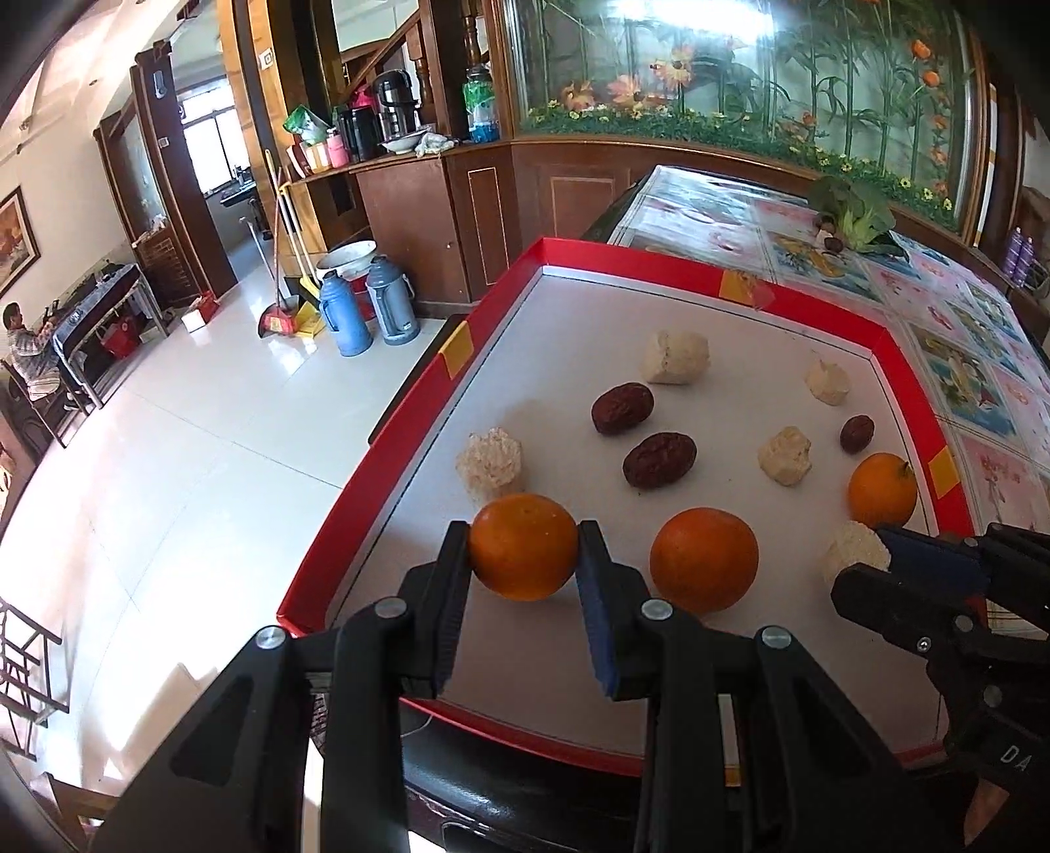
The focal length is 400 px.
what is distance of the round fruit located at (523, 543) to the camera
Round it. 4 in
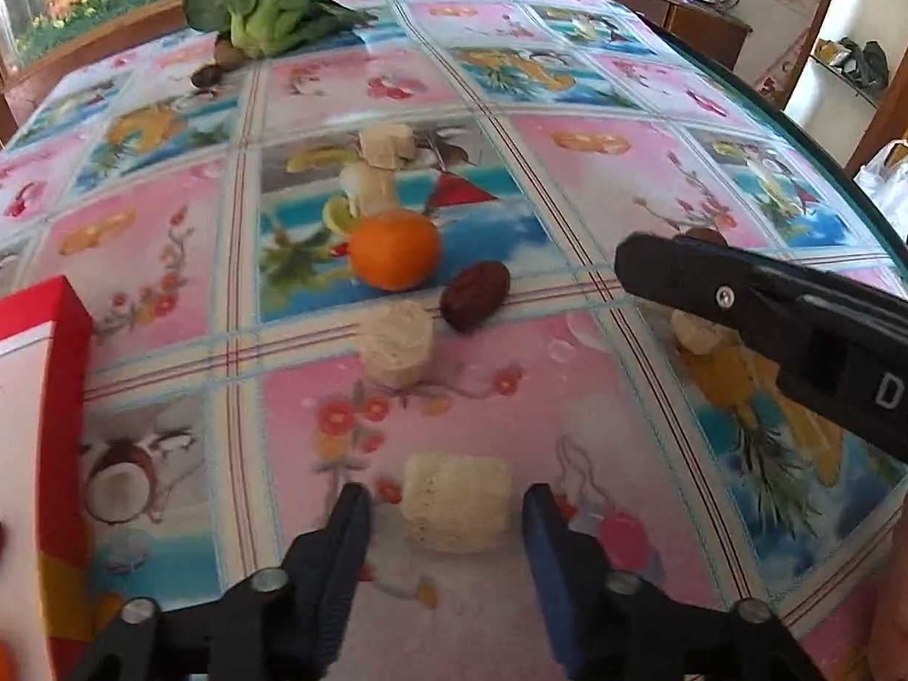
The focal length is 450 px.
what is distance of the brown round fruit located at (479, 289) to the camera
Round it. 6 in
